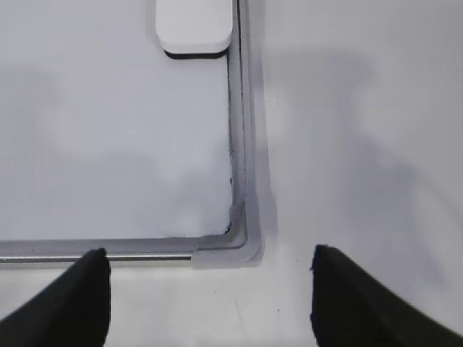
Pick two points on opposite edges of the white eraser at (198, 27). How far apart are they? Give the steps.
Actual span: about 5.9 cm
Endpoints: (156, 27), (232, 27)
Apparent span = 232 - 156 = 76 px
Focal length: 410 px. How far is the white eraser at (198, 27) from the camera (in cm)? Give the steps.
Distance from the camera = focal length * actual span / apparent span = 410 * 5.9 / 76 = 31.8 cm
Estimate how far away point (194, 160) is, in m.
0.31
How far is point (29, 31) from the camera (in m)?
0.36
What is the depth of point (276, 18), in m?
0.37
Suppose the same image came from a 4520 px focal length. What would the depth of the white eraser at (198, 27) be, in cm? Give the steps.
Distance from the camera = focal length * actual span / apparent span = 4520 * 5.9 / 76 = 350.9 cm
